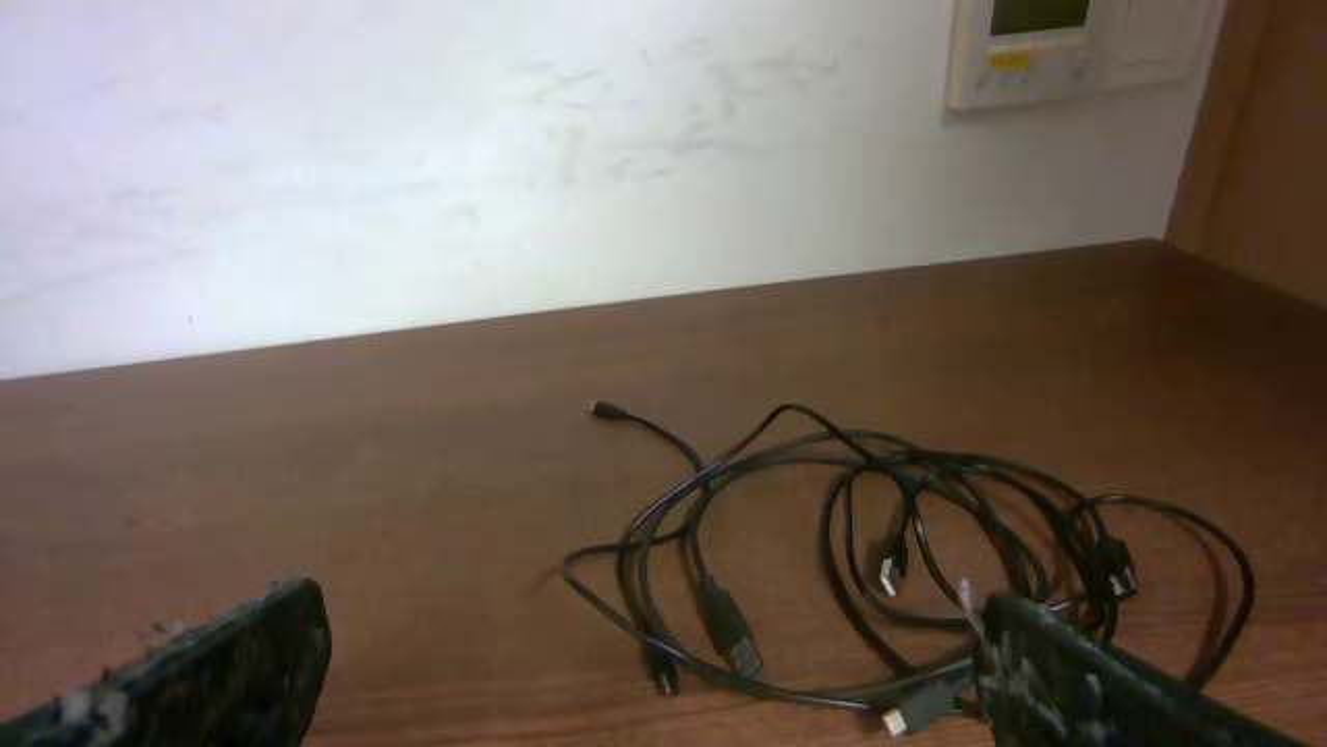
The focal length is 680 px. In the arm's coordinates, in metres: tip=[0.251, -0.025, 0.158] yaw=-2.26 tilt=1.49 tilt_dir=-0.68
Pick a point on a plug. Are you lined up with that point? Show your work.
Plug: at (730, 631)
Going straight down, the gripper lands: below the picture
Error right in the picture ≈ 0.014 m
Error up in the picture ≈ 0.131 m
Picture right, in the arm's axes = (cos(yaw), sin(yaw)) = (cos(-2.26), sin(-2.26)) = (-0.636, -0.772)
Picture up, in the arm's axes = (-sin(yaw), cos(yaw)) = (0.772, -0.636)
Move = error right × picture right + error up × picture up = 0.014 × (-0.636, -0.772) + 0.131 × (0.772, -0.636) = (0.092, -0.094) m
Target = tip + move = (0.251, -0.025) + (0.092, -0.094) = (0.343, -0.119) m
Distance to move = √(0.092² + (-0.094)²) = 0.132 m
Lined up (within 0.02 m)? 0.132 ≥ 0.02, so no
